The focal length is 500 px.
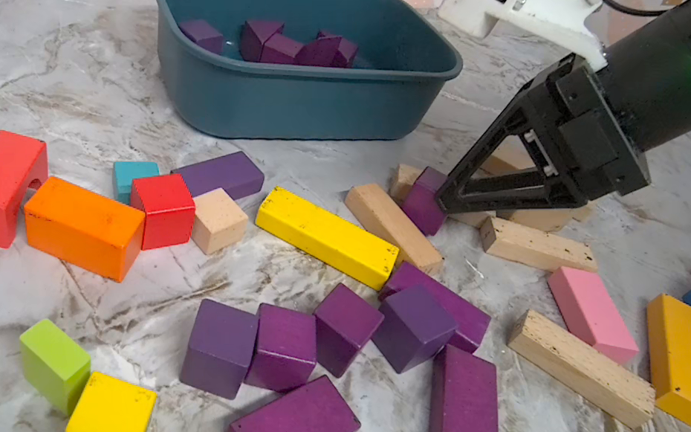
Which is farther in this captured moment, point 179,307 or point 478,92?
point 478,92

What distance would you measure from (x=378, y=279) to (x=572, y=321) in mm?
134

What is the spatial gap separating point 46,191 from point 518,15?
264 mm

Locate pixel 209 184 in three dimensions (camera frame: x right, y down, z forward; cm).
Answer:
(-8.8, -1.9, 31.3)

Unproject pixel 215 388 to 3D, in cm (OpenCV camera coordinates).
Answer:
(-6.1, 7.6, 22.5)

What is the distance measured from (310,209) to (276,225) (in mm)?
26

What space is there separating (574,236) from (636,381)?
0.141 metres

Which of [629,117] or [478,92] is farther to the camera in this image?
[478,92]

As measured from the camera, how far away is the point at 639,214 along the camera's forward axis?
520 mm

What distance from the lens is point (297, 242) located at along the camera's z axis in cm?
31.9

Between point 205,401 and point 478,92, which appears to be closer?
point 205,401

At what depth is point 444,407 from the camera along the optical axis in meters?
0.265

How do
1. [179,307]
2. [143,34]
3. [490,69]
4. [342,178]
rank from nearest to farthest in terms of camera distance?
[179,307]
[342,178]
[143,34]
[490,69]

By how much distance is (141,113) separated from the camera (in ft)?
1.168

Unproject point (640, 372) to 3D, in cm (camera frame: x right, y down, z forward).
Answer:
(17.5, 9.4, 36.7)

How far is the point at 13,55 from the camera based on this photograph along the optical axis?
343 millimetres

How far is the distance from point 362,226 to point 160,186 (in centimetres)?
14.9

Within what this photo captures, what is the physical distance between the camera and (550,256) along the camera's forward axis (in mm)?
400

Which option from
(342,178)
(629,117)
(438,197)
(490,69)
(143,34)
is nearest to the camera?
(629,117)

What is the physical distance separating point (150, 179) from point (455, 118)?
1.105 ft

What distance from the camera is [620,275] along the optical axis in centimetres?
43.9

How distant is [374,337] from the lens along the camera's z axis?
0.956 feet

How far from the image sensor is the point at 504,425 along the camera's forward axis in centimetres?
29.2
